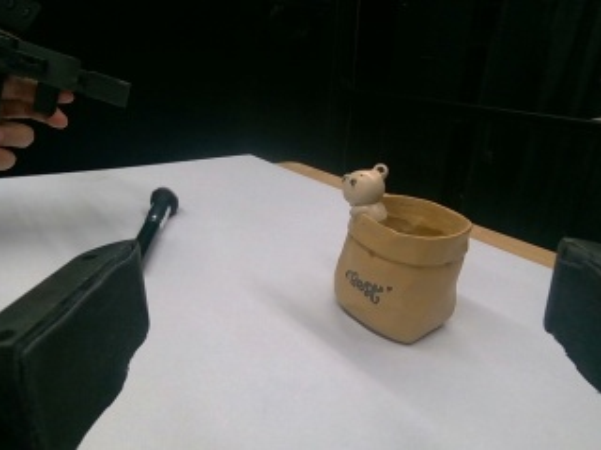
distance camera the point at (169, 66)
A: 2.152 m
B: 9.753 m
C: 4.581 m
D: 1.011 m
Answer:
D: 1.011 m
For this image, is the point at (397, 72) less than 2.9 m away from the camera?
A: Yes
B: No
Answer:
A: Yes
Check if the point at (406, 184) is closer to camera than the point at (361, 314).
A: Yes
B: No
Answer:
B: No
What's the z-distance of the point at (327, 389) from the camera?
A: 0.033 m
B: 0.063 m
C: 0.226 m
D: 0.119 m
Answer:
C: 0.226 m
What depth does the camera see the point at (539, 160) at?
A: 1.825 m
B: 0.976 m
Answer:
A: 1.825 m
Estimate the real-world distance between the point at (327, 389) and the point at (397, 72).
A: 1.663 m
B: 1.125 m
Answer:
A: 1.663 m
